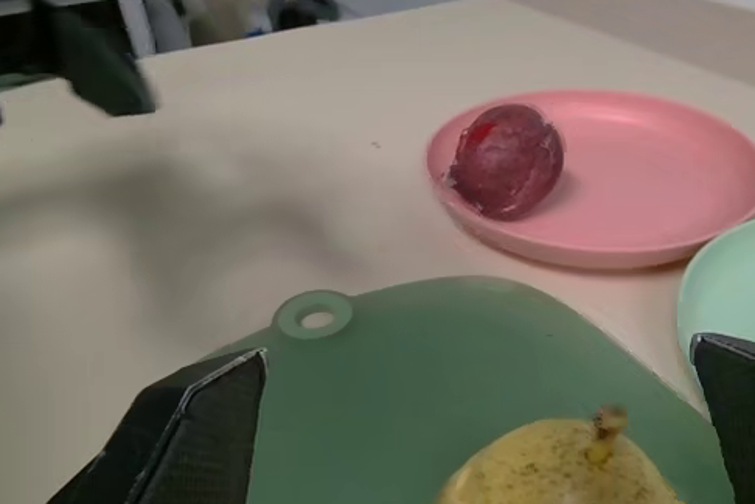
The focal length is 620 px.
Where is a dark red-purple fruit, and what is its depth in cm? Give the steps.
Position in the image: (507, 170)
Opposite edges: (467, 202), (546, 123)
Apparent span = √((546 - 467)² + (202 - 123)²) = 112 px
Actual span ≈ 6.0 cm
Depth = focal length × actual span / apparent span = 620 × 6.0 / 112 = 33.2 cm
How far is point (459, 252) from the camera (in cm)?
32.4
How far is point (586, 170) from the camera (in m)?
0.378
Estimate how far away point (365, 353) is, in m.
0.268
